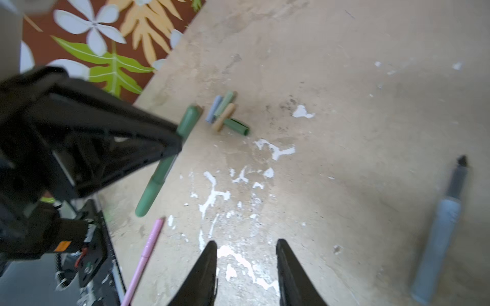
Q1. Relative to my fingertips, how far to the side is the pink pen?
1) left 14.4 cm 2) right 14.4 cm
A1. 1)

Q2. How close are the fingertips to the orange sticker, distance-wise?
1) 44.9 cm 2) 84.3 cm 3) 24.0 cm 4) 12.8 cm
A2. 1)

Q3. How far is the pink pen in front of your fingers, counting only the direction they point?
1) 7.1 cm 2) 15.3 cm
A3. 2)

